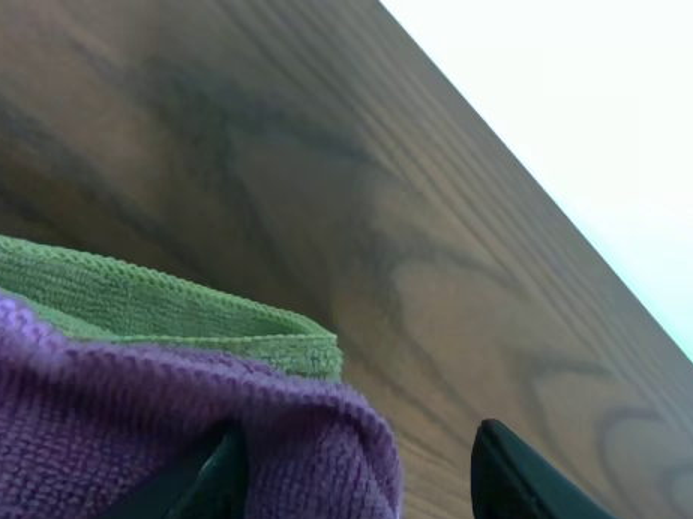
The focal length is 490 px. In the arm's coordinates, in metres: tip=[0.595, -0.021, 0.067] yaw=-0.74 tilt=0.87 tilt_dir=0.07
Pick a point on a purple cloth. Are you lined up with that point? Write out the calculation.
Purple cloth: pixel (29, 419)
Where the gripper would land if lowered straight down: (326, 436)
Error right in the image ≈ -0.050 m
Error up in the image ≈ 0.004 m
Image right, in the arm's axes = (cos(yaw), sin(yaw)) = (cos(-0.74), sin(-0.74)) = (0.738, -0.674)
Image up, in the arm's axes = (-sin(yaw), cos(yaw)) = (0.674, 0.738)
Move = error right · image right + error up · image up = -0.050 · (0.738, -0.674) + 0.004 · (0.674, 0.738) = (-0.034, 0.037) m
Goal = tip + move = (0.595, -0.021) + (-0.034, 0.037) = (0.561, 0.016) m
Length of the move = √((-0.034)² + 0.037²) = 0.050 m
Lined up (within 0.02 m)? 0.050 ≥ 0.02, so no
